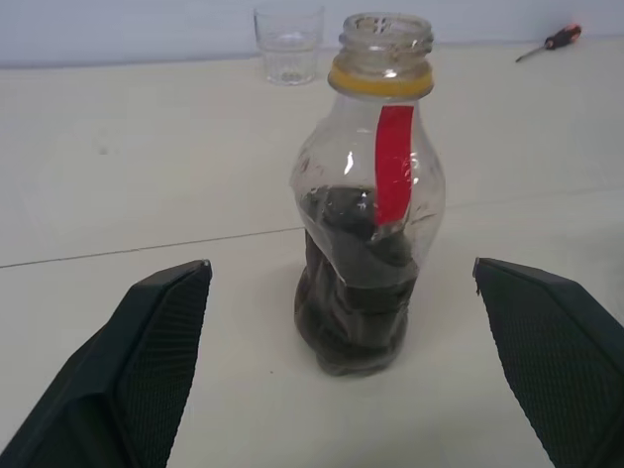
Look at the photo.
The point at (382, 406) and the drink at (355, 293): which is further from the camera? point at (382, 406)
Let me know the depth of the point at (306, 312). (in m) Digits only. 0.170
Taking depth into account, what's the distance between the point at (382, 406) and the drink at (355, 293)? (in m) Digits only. 0.075
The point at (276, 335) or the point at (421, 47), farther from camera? point at (276, 335)
